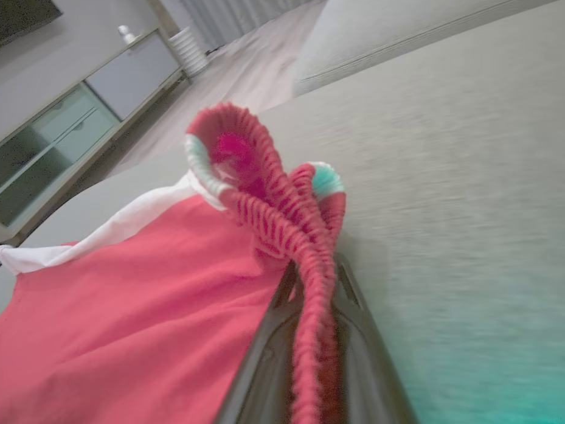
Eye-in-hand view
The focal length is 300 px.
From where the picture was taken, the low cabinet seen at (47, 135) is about 183.5 cm away.
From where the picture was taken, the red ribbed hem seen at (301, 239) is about 9.6 cm away.
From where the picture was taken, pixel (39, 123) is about 181.7 cm away.
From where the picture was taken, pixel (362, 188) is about 14.2 cm away.
